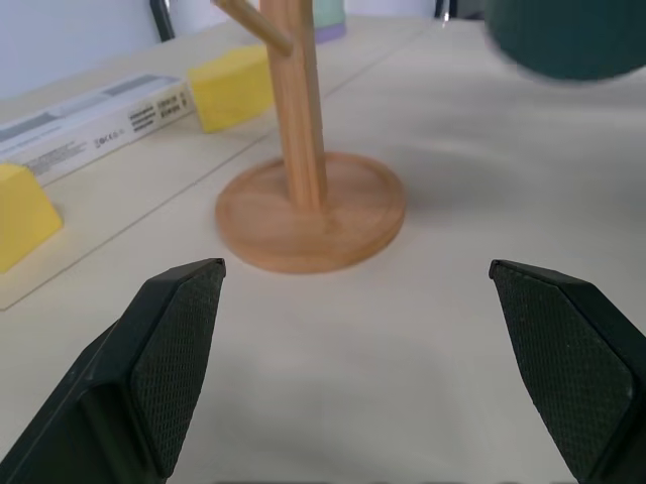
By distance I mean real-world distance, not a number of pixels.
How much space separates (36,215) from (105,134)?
0.446 ft

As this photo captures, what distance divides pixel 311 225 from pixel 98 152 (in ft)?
0.86

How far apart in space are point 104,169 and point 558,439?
1.356ft

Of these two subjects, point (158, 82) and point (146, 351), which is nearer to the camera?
point (146, 351)

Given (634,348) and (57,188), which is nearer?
(634,348)

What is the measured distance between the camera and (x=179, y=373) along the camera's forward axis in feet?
0.24

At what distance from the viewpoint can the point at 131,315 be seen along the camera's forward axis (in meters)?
0.07

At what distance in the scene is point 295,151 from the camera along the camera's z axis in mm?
252

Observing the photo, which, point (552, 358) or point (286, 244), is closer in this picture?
point (552, 358)

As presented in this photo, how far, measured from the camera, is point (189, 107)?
457 mm

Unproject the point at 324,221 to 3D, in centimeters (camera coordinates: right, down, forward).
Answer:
(0.1, -1.5, 26.9)

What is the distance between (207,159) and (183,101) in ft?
0.40

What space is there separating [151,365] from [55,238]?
298mm

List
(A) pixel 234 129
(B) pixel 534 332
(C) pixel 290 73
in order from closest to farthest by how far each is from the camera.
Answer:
(B) pixel 534 332, (C) pixel 290 73, (A) pixel 234 129

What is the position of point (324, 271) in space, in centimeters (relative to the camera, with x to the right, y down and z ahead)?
(0.1, 1.8, 25.1)

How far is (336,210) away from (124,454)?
228 millimetres

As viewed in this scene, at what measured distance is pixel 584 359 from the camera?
6.7cm

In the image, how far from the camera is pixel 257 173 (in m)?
0.31

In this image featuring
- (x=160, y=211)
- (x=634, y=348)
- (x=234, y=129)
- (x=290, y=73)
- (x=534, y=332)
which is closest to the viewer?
(x=634, y=348)

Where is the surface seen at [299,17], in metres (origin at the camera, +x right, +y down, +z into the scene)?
(-0.013, -0.120, 0.208)

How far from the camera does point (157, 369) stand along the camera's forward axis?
0.07 metres

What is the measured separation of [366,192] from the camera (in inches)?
11.40

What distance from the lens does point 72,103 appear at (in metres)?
0.42
